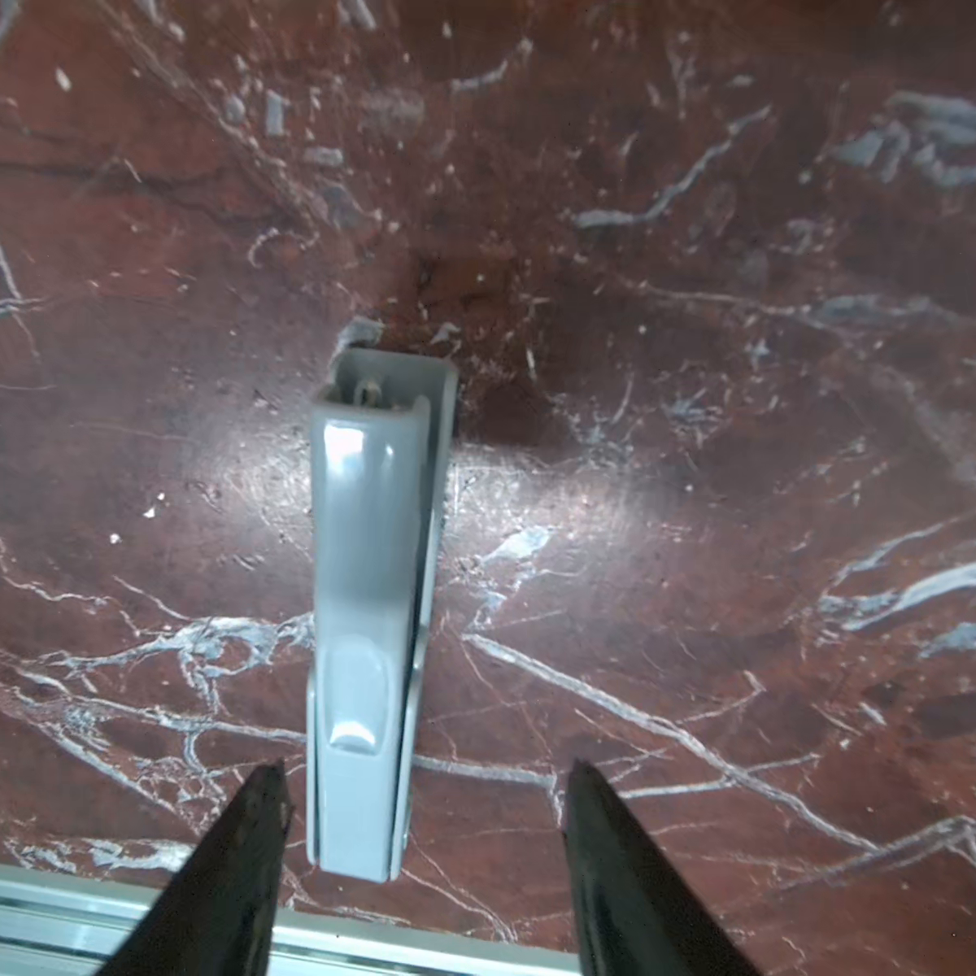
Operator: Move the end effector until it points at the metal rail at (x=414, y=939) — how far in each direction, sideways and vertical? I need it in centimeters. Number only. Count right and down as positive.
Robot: [-0.4, 16.3]
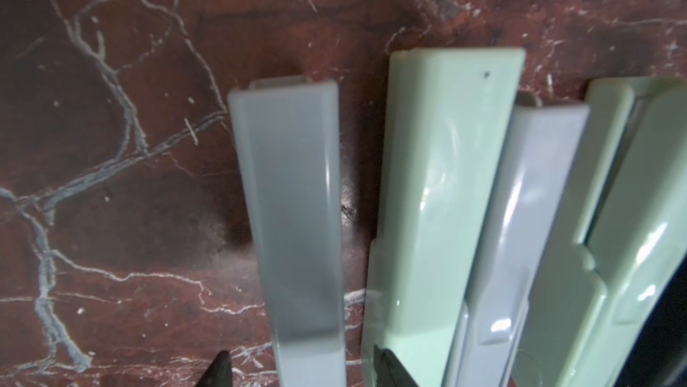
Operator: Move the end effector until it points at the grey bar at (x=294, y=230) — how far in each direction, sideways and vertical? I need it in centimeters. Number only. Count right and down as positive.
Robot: [-0.3, -4.1]
